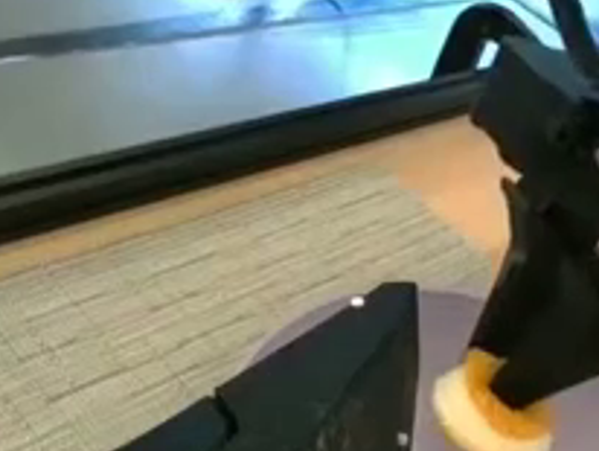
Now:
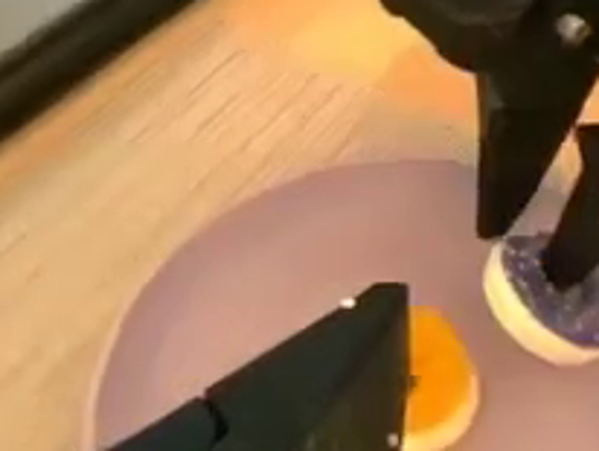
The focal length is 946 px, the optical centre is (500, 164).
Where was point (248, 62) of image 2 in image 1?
[392, 201]
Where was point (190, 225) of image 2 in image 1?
[320, 300]
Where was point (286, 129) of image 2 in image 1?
[410, 259]
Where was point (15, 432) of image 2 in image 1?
[153, 397]
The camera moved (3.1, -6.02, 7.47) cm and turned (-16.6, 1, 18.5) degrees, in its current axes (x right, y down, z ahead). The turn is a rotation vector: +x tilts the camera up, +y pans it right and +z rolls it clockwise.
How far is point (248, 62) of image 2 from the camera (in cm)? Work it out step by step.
Match in image 1: (392, 201)
Lens distortion: small
With the camera's turn undone = (392, 201) rotated by (16.6, -1, -18.5) degrees = (345, -37)
Disparity in y = -37 - 62 = -99 px
Pixels from centre = -37 - 164 = -201 px
Depth = (focal length × move down - pixels from centre × move ahead) / disparity = (946 × (-6.02) - (-201) × 7.47) / (-99) = (-5694.92 - (-1501.47)) / (-99) = -4193.45 / (-99) = 42.4 cm
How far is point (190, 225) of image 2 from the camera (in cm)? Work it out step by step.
Match in image 1: (320, 300)
Lens distortion: small
With the camera's turn undone = (320, 300) rotated by (16.6, -1, -18.5) degrees = (313, 82)
Disparity in y = 82 - 225 = -143 px
Pixels from centre = 82 - 164 = -82 px
Depth = (focal length × move down - pixels from centre × move ahead) / disparity = (946 × (-6.02) - (-82) × 7.47) / (-143) = (-5694.92 - (-612.54)) / (-143) = -5082.38 / (-143) = 35.5 cm
